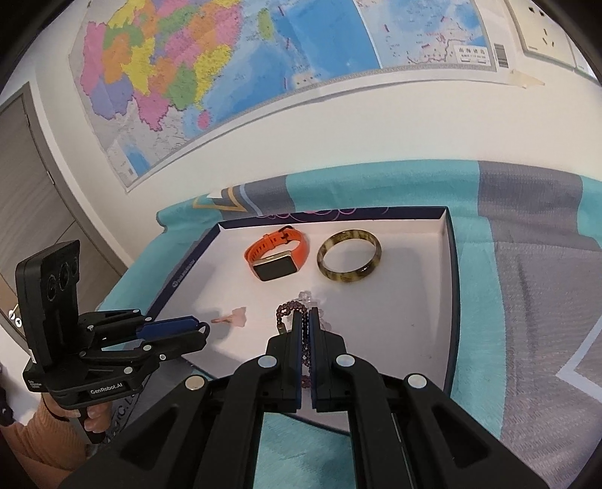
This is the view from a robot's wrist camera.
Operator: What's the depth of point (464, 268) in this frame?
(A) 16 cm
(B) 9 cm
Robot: A
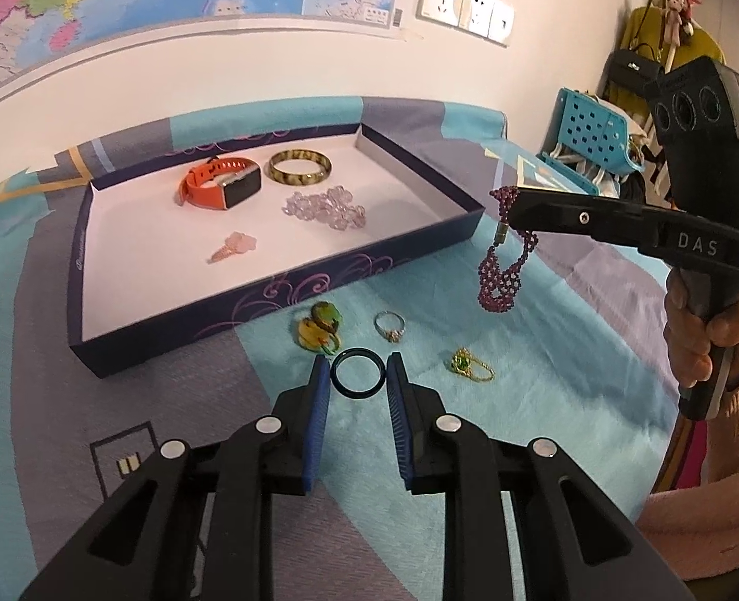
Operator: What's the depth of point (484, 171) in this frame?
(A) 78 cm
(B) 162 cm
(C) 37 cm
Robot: C
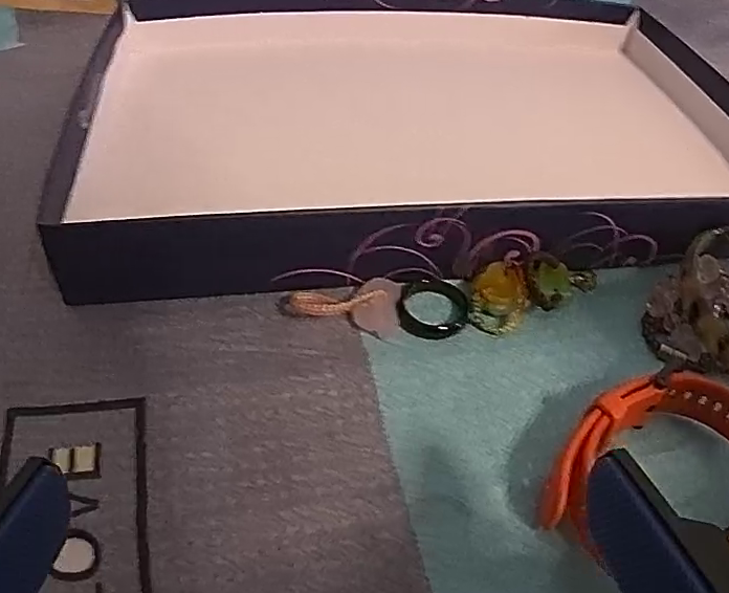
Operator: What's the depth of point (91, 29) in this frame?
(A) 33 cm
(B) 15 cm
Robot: A
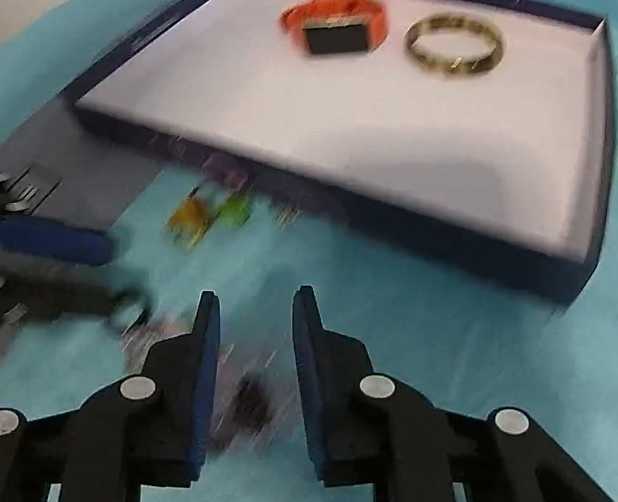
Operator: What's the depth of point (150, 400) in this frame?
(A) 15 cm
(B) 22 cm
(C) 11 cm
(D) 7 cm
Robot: D
